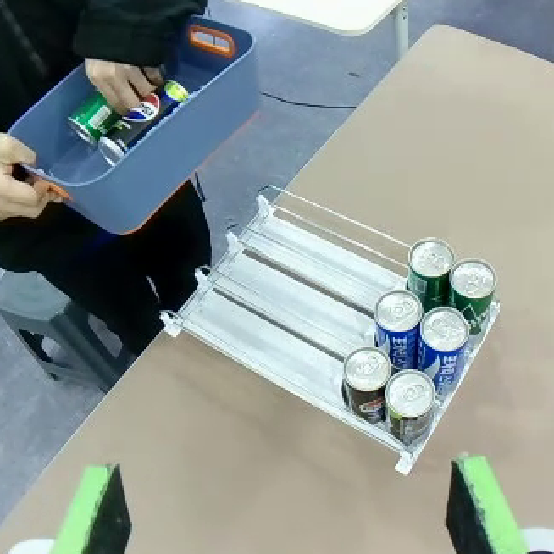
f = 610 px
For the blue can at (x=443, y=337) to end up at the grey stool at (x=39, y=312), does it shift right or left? left
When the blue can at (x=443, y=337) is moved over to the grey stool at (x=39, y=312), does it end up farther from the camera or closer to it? farther
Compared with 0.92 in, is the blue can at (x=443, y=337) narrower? Nope
